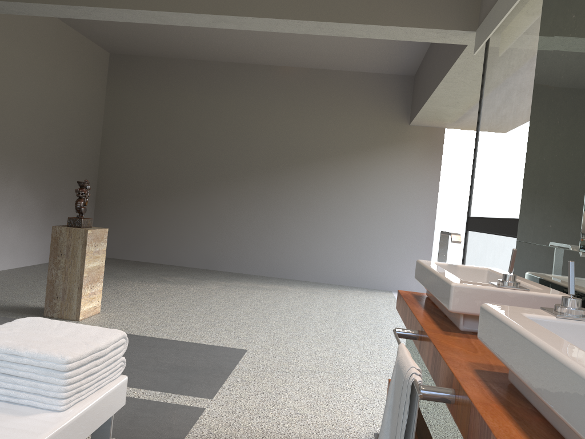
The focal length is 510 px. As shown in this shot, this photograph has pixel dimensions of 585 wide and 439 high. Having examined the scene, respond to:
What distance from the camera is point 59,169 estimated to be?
21.3 ft

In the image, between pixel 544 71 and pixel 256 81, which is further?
pixel 256 81

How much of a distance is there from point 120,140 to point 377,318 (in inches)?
182

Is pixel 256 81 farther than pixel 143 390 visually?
Yes

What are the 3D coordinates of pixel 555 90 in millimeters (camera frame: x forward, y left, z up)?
(1858, -963, 454)

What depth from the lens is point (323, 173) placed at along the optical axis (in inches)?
281

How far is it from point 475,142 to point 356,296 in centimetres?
331

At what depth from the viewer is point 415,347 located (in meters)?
1.93

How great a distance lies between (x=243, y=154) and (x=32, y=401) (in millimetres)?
6225

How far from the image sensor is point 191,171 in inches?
289

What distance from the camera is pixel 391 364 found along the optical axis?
3.55 m

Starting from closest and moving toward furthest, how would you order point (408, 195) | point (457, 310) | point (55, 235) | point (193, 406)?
point (457, 310), point (193, 406), point (55, 235), point (408, 195)

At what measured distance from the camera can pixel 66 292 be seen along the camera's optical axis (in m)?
3.84

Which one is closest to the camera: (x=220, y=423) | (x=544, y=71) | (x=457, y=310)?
(x=457, y=310)

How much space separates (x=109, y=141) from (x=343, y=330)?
4.85m

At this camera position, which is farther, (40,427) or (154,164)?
(154,164)

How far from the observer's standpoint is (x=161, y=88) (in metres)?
7.39

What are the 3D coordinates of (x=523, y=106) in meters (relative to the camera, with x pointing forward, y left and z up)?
(7.46, -3.40, 1.60)

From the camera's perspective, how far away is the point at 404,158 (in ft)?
23.0

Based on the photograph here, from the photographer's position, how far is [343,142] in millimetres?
7113

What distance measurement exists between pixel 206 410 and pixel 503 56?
6.40 metres

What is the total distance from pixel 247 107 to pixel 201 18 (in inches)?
141

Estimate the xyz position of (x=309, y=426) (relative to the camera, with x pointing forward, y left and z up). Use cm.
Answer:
(241, -8, -101)
